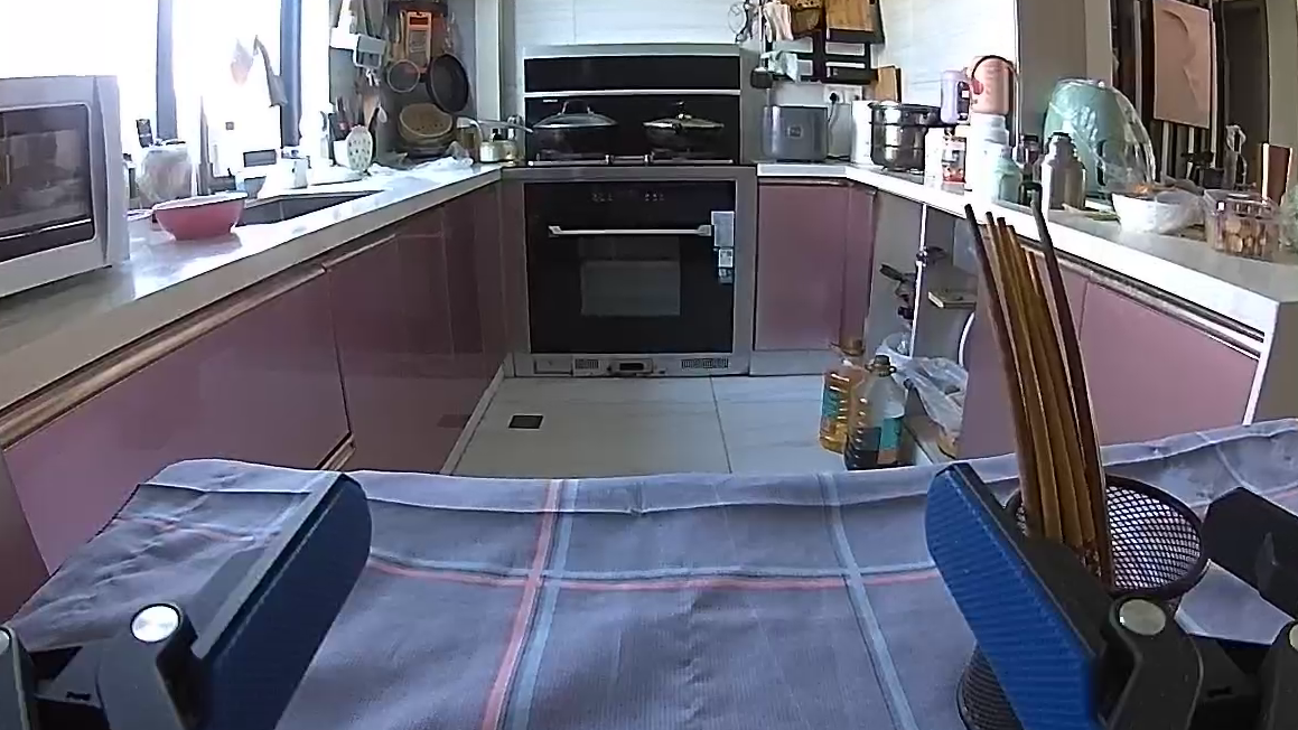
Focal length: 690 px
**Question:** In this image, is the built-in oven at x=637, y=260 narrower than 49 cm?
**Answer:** No

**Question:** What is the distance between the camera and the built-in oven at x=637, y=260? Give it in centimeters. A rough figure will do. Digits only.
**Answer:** 249

